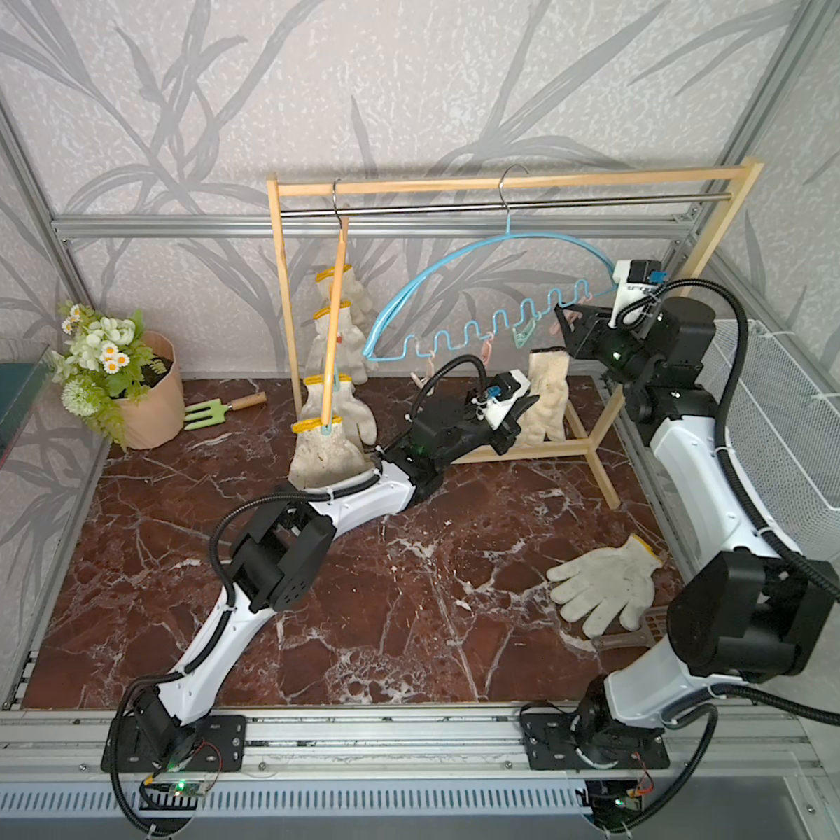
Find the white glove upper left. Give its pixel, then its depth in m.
(353, 293), 0.958 m
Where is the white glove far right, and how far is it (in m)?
(596, 584), 0.907 m
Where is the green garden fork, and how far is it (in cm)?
(213, 412), 116.2 cm
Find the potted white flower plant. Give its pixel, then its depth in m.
(124, 376), 0.887 m
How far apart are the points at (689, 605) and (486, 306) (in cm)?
76.9
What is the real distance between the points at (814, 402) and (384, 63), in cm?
78.2
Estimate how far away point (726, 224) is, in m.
0.69
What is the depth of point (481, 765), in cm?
73.7
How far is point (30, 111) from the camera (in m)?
0.82
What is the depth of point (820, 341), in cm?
73.8
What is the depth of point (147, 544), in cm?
95.0
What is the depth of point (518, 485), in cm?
104.3
